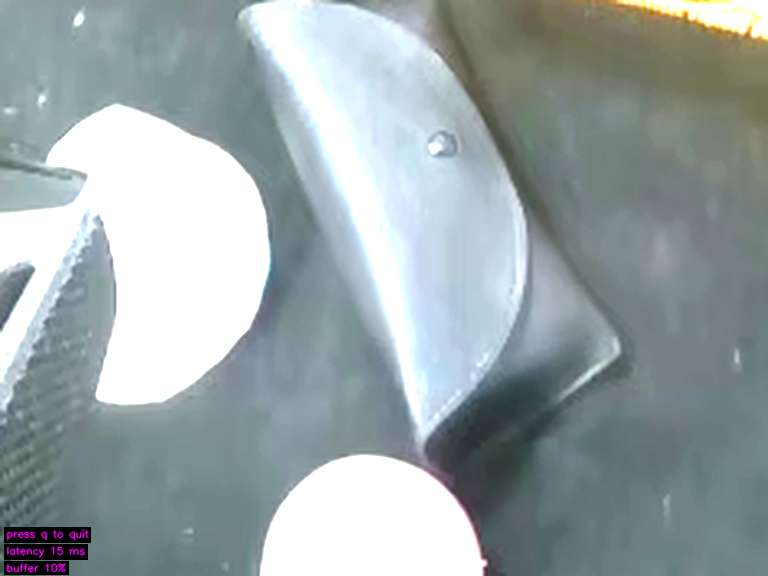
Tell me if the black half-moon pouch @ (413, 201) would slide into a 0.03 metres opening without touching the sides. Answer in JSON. {"result": false}
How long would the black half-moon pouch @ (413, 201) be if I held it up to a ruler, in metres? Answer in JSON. {"result_m": 0.173}
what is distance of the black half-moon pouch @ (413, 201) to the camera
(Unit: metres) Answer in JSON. {"result_m": 0.340}
